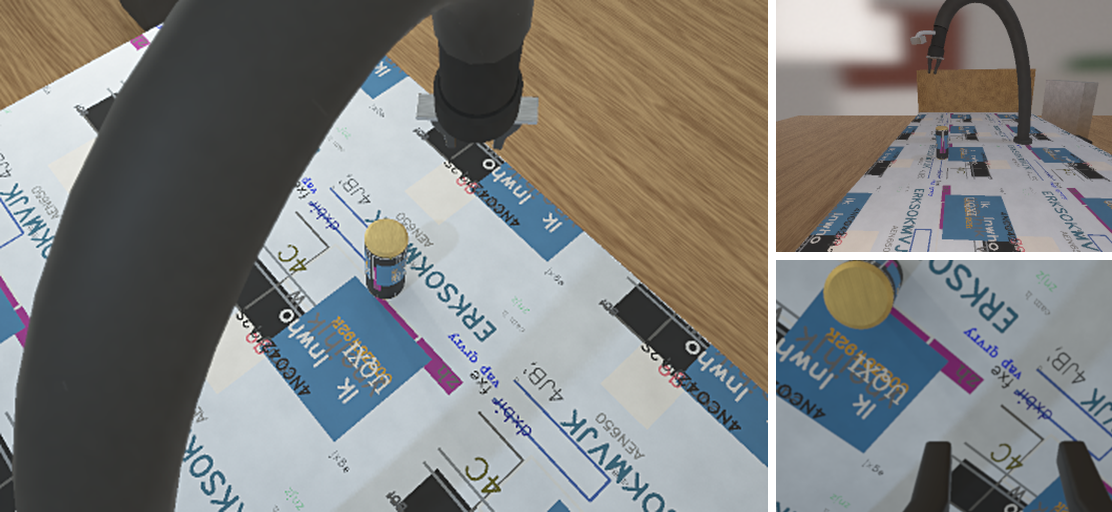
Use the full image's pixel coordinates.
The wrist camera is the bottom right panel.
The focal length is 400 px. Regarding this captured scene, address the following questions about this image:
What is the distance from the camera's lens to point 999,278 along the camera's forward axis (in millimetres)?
440

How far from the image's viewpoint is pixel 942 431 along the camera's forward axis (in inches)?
20.12

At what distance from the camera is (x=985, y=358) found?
1.560ft

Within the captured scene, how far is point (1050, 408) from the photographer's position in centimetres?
50.4

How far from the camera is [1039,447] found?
20.69 inches

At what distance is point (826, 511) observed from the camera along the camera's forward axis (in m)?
0.550

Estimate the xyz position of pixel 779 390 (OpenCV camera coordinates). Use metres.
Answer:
(-0.190, 0.005, 0.482)

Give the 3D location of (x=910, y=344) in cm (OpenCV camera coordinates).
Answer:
(-3.8, -4.9, 46.6)

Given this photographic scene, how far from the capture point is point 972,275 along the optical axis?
17.22 inches

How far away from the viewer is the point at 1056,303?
45.2cm

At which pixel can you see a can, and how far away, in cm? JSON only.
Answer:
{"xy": [864, 288], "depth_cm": 30.9}
